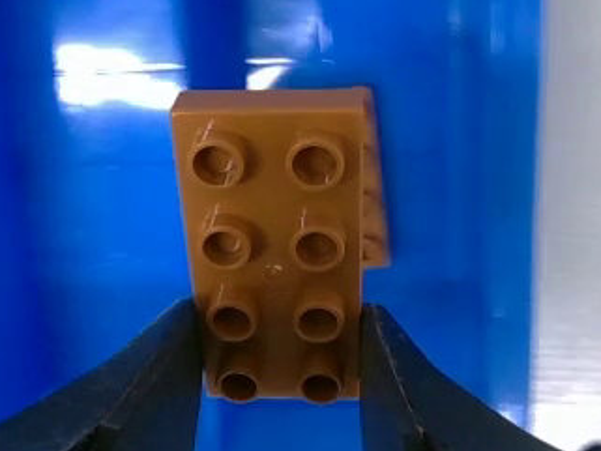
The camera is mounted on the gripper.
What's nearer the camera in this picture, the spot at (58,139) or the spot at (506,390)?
The spot at (506,390).
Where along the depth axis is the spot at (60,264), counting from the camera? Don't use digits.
Twenty-eight centimetres.
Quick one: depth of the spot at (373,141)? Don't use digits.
Twenty-five centimetres.
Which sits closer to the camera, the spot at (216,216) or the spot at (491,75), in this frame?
The spot at (216,216).
